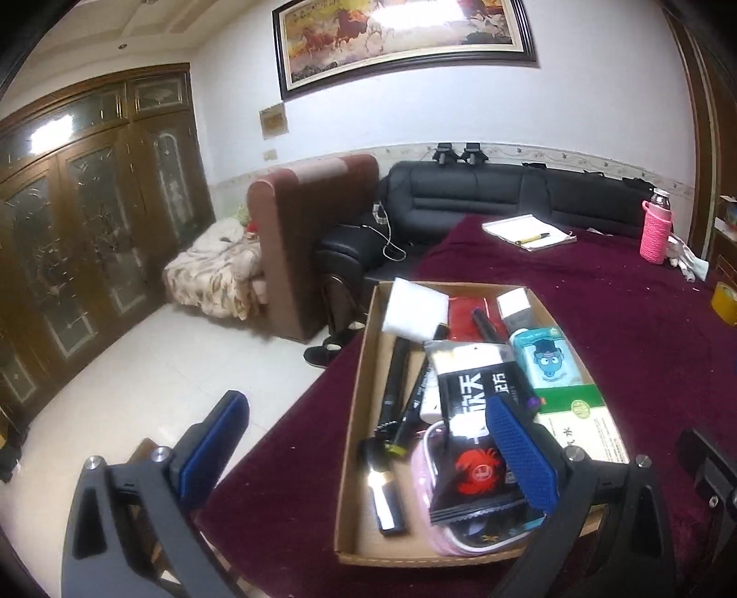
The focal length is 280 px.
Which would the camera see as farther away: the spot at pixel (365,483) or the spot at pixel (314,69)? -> The spot at pixel (314,69), by depth.
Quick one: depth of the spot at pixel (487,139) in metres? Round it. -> The camera is 1.4 metres from the spot at pixel (487,139).
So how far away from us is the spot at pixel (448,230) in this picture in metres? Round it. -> 1.5 metres from the camera.
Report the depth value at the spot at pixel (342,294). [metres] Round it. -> It's about 1.5 metres away.
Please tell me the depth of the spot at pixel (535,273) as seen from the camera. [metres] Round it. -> The spot at pixel (535,273) sits about 0.4 metres away.
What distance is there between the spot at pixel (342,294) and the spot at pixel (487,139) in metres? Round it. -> Around 1.3 metres, point to point.
